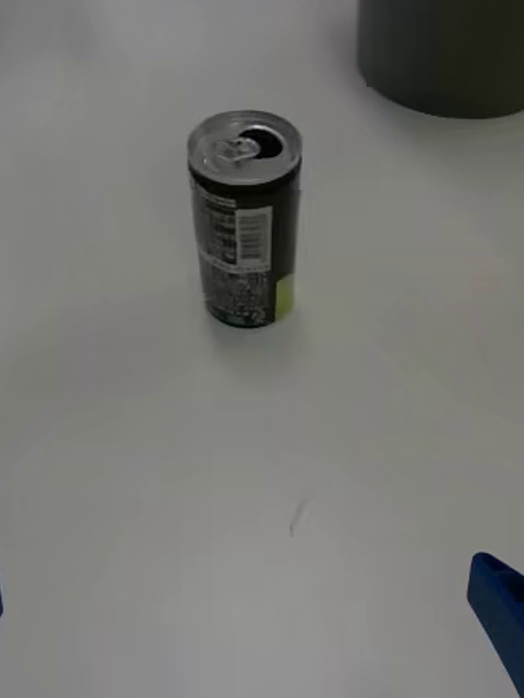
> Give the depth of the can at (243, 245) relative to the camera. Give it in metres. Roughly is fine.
0.30 meters.
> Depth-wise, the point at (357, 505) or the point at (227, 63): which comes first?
The point at (357, 505).
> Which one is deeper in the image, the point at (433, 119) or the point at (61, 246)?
The point at (433, 119).
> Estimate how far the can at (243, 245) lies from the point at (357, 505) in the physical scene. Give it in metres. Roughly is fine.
0.13 meters.
